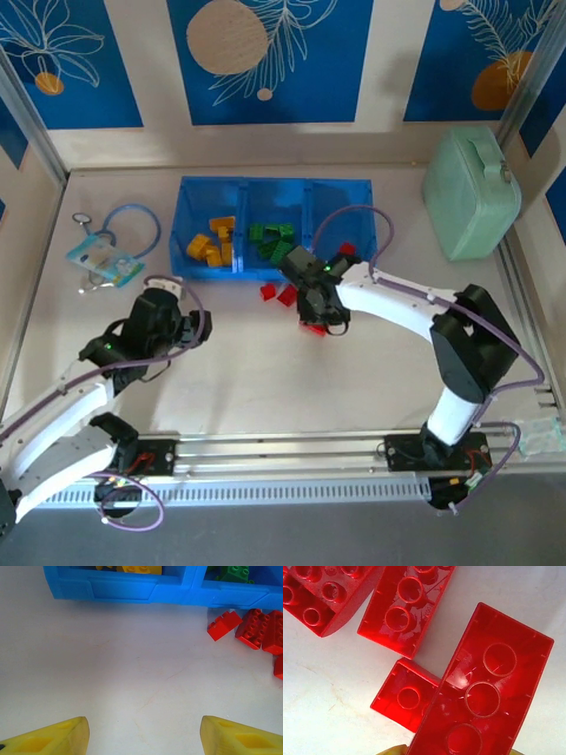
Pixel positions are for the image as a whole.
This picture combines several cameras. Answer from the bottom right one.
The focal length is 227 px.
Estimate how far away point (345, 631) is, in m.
0.138
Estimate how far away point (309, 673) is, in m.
0.143
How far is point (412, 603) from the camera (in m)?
0.113
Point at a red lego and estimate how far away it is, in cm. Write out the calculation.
Pixel: (487, 696)
Endpoints: (439, 685), (521, 724)
Size in the image = sqrt((521 - 439)^2 + (724 - 685)^2) = 91 px
Physical size: about 3.1 cm
Distance = focal length * physical size / size in the image = 227 * 3.1 / 91 = 7.7 cm
